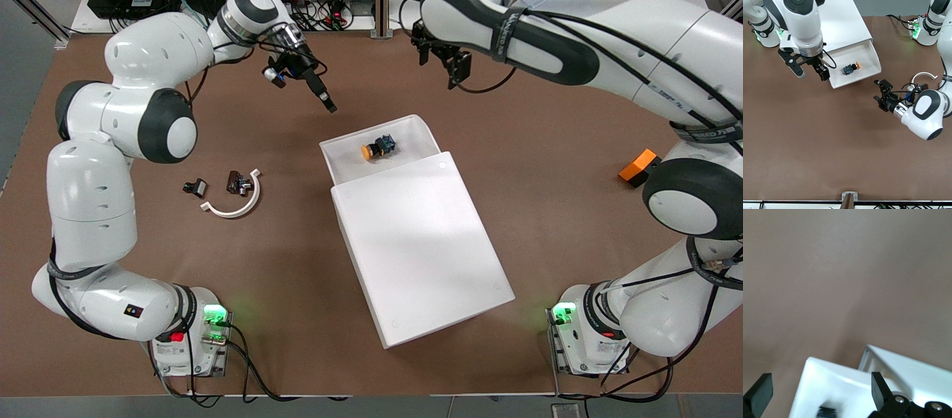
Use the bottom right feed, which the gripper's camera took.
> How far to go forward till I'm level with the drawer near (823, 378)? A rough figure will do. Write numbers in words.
thirteen centimetres
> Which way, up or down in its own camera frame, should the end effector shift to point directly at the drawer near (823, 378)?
down
